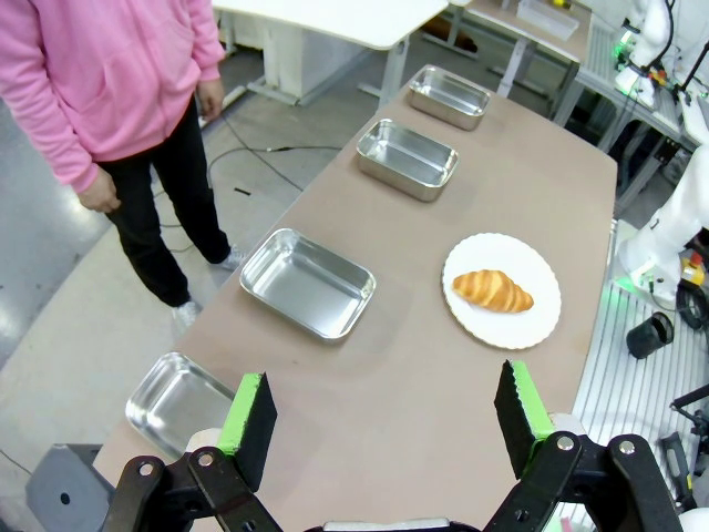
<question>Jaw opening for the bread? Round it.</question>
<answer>Approx. 7 cm</answer>
